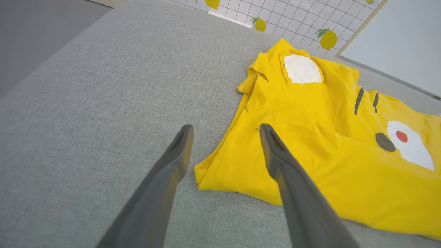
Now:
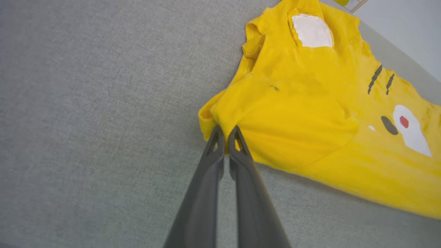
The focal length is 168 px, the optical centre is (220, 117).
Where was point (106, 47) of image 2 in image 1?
[106, 148]
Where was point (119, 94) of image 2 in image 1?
[118, 198]
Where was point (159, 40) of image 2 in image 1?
[157, 132]
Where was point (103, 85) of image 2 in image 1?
[101, 190]
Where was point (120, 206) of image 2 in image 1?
out of view
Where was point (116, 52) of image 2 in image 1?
[116, 152]
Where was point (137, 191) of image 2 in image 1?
out of view
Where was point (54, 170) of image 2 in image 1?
out of view
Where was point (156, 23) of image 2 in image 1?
[154, 115]
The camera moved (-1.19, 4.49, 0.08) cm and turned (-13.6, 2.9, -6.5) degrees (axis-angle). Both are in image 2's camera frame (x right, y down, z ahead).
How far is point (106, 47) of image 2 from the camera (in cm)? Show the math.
In image 1: (106, 148)
Lens distortion: small
Without the rotation = (106, 148) rotated by (13.6, -2.9, 6.5) degrees = (93, 94)
Parallax in y = 94 - 47 = 47 px
Pixels from centre = 94 - 117 = -23 px
Depth = (focal length * move down - pixels from centre * move ahead) / parallax = (168 * 4.49 - (-23) * 0.08) / 47 = (754.32 - (-1.84)) / 47 = 756.16 / 47 = 16.1 cm
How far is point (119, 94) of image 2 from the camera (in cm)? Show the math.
In image 1: (118, 198)
Lens distortion: small
Without the rotation = (118, 198) rotated by (13.6, -2.9, 6.5) degrees = (108, 143)
Parallax in y = 143 - 94 = 49 px
Pixels from centre = 143 - 117 = 26 px
Depth = (focal length * move down - pixels from centre * move ahead) / parallax = (168 * 4.49 - 26 * 0.08) / 49 = (754.32 - 2.08) / 49 = 752.24 / 49 = 15.4 cm
